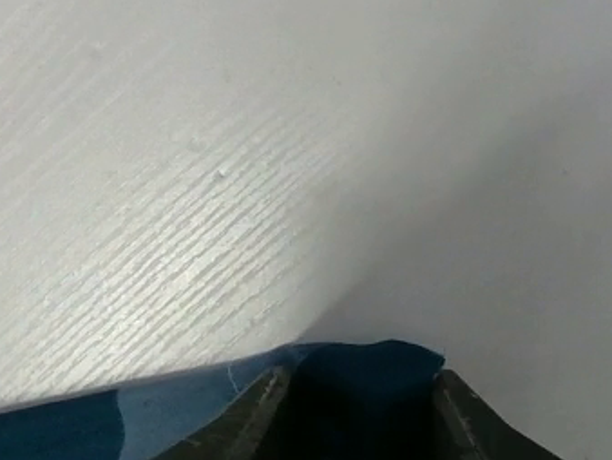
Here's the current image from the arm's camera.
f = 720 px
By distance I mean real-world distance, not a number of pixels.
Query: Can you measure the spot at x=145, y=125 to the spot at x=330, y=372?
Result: 0.062 m
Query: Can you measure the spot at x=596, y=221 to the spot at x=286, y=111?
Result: 0.066 m
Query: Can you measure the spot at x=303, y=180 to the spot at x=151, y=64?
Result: 0.038 m
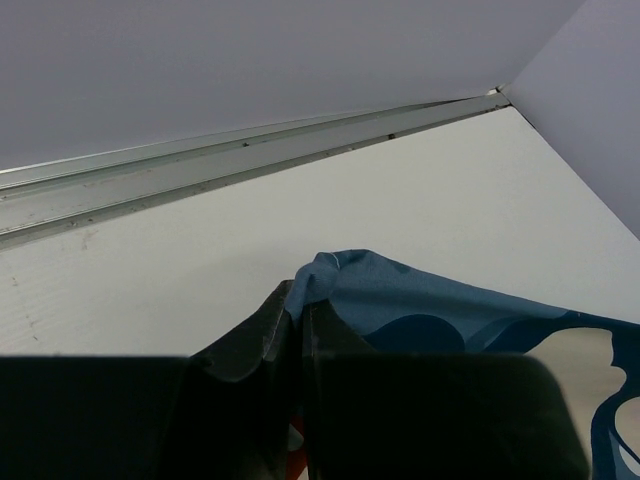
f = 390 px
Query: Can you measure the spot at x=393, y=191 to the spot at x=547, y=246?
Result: 0.161 m
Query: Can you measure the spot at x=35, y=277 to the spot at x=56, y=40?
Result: 0.108 m
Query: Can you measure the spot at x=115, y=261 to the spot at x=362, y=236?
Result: 0.157 m
